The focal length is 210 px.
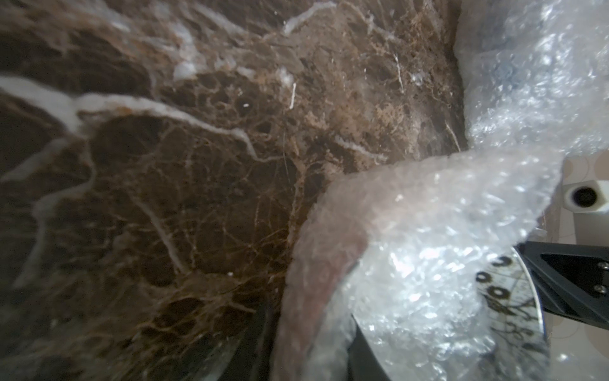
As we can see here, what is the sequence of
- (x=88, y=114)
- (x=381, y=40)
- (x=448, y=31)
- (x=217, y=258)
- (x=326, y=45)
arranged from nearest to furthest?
(x=88, y=114) → (x=217, y=258) → (x=326, y=45) → (x=381, y=40) → (x=448, y=31)

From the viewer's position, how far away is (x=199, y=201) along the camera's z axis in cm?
8.5

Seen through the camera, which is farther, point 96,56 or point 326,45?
point 326,45

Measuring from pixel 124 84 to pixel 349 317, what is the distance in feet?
0.344

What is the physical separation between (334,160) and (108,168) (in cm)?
9.8

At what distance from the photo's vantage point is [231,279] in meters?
0.092

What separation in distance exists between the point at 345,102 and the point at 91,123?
11.3cm

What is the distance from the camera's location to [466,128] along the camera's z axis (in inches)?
7.64

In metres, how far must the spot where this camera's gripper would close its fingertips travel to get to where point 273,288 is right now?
0.017

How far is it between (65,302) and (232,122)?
0.078 m

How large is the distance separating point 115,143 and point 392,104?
0.504 ft

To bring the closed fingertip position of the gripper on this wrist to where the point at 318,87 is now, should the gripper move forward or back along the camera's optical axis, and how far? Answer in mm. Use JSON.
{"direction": "forward", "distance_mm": 19}

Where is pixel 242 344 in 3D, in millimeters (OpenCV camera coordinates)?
(-19, 47, 70)

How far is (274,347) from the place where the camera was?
0.076 metres

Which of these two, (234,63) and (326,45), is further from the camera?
(326,45)

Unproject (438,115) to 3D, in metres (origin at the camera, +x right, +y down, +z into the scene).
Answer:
(0.118, -0.061, 0.183)

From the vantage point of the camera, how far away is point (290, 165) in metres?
0.106

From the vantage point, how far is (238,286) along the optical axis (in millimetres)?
94

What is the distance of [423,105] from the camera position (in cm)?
17.0

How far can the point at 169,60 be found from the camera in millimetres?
78

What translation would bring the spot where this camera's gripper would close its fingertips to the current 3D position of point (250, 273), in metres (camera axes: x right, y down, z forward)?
(-0.023, -0.015, 0.001)

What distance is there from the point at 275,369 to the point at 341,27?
155mm

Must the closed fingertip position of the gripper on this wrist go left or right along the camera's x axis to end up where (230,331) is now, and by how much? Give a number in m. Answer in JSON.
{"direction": "left", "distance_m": 0.031}

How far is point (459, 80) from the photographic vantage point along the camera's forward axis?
20.2 centimetres

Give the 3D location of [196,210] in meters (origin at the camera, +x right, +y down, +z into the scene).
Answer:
(-0.041, 0.007, 0.084)

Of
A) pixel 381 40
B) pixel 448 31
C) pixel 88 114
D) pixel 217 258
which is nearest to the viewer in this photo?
pixel 88 114

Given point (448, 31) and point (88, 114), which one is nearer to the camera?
point (88, 114)
